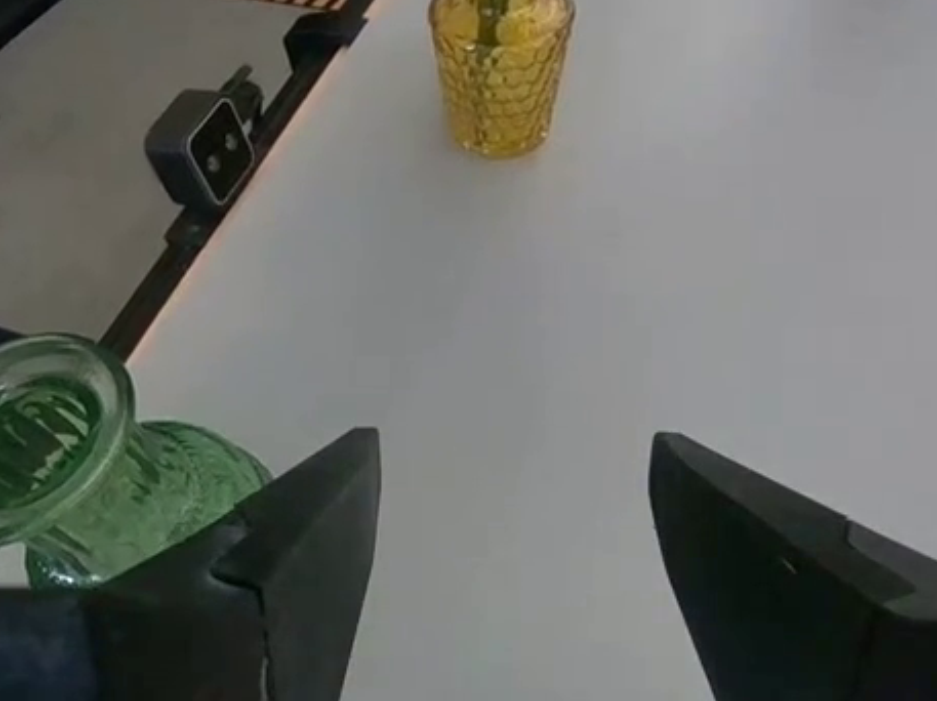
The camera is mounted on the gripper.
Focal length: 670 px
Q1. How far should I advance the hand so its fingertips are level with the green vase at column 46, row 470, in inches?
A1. 1.2 inches

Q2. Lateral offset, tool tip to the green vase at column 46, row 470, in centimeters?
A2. left by 10.3 centimeters

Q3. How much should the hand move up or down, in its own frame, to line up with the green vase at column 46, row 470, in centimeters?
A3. down by 2.3 centimeters

